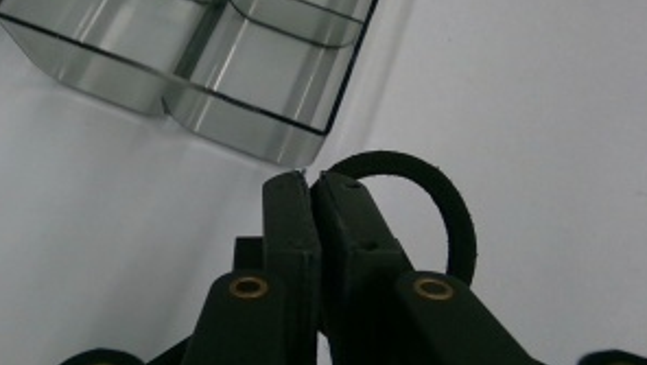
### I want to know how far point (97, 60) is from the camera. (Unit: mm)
Approximately 157 mm

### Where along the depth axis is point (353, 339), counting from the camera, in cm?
Approximately 8.1 cm

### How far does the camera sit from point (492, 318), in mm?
Approximately 68 mm

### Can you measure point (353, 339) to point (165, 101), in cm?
Approximately 12.5 cm

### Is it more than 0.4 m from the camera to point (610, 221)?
Nope

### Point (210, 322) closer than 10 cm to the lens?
Yep

